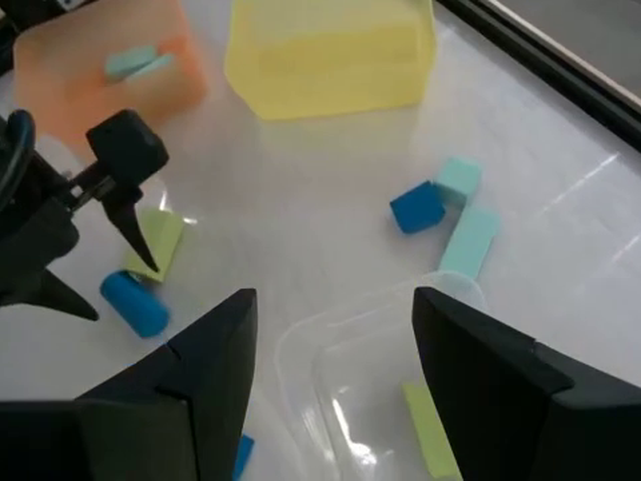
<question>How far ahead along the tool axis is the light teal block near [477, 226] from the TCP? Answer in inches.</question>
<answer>9.2in</answer>
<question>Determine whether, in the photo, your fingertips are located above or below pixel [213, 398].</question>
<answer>above</answer>
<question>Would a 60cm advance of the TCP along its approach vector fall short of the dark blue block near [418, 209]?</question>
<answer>no</answer>
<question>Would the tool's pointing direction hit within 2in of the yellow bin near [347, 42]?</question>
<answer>no</answer>
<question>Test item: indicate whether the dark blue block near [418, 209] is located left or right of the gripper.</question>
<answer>right</answer>
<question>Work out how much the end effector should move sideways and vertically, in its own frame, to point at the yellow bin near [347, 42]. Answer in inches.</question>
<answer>1.3in right, 3.5in up</answer>
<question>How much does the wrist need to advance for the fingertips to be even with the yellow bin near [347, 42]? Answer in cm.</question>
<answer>40.5cm</answer>
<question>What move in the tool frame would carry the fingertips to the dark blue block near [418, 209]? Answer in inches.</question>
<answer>3.2in right, 1.9in down, 9.7in forward</answer>
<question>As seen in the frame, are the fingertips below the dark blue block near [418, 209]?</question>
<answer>yes</answer>
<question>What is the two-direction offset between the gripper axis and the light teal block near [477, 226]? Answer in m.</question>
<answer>0.128m right, 0.058m down</answer>
